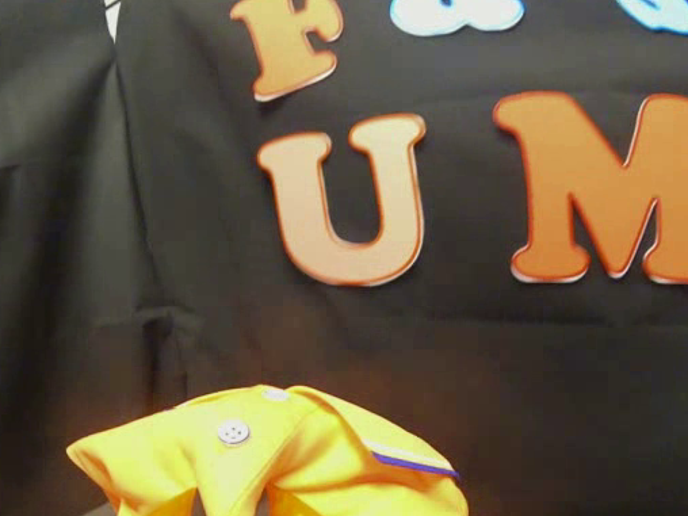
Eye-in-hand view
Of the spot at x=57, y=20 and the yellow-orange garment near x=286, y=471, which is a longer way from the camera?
spot at x=57, y=20
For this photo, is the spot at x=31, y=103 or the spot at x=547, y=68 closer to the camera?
spot at x=547, y=68
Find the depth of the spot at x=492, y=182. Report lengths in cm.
65.4
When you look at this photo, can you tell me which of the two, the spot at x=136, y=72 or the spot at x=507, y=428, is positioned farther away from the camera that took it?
spot at x=136, y=72
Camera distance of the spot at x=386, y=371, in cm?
79.5
